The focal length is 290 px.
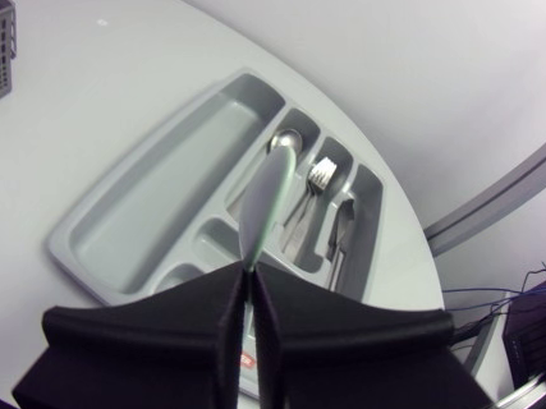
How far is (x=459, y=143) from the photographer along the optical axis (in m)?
0.635

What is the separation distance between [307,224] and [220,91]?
201 millimetres

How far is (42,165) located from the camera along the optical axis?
220 millimetres

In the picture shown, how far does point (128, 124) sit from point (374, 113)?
0.568 meters

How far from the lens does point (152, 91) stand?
0.349 m

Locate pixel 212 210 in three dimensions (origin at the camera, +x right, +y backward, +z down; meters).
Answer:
(-0.053, -0.256, 0.005)

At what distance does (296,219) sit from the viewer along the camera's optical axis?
0.360 metres

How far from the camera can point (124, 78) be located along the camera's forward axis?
0.332 meters

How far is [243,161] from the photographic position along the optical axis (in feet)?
0.978

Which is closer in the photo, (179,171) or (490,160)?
(179,171)

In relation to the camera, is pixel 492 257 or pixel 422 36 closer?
pixel 422 36

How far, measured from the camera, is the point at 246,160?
30.1 centimetres

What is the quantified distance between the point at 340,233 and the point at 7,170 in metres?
0.413

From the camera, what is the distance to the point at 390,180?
59.5 cm

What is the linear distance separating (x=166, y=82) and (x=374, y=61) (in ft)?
1.495

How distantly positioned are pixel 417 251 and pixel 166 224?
461 millimetres

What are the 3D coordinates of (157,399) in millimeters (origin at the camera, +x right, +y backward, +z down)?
(-16, -33, 29)

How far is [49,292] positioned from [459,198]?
94.0 centimetres

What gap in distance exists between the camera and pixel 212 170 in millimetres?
336

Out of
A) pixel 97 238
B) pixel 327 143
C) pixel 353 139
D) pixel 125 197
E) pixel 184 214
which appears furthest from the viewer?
pixel 353 139

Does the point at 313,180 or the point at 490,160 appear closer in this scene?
the point at 313,180

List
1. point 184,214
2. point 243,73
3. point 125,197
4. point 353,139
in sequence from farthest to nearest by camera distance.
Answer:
point 353,139, point 243,73, point 184,214, point 125,197

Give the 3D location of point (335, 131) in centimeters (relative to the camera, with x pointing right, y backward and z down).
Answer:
(12.7, -56.2, -14.6)
